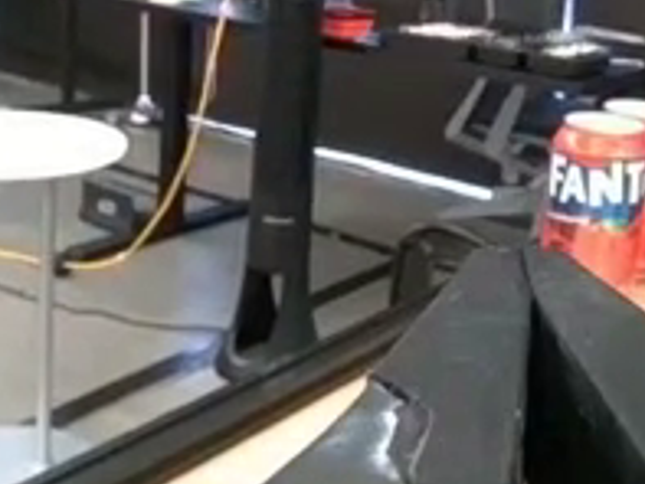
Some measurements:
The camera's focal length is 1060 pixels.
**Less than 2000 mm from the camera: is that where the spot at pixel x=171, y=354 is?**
No

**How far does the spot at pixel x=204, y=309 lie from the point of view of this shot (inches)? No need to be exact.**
110 in

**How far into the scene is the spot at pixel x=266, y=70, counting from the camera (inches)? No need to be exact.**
91 in

